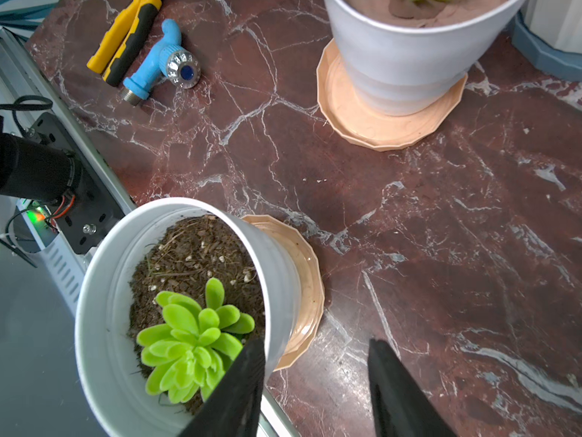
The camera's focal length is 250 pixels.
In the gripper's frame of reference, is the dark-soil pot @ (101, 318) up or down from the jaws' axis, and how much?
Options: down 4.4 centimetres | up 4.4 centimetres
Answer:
down 4.4 centimetres
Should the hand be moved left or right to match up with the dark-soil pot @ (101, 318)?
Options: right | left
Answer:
left
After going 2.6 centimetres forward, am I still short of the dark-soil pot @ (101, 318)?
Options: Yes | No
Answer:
Yes
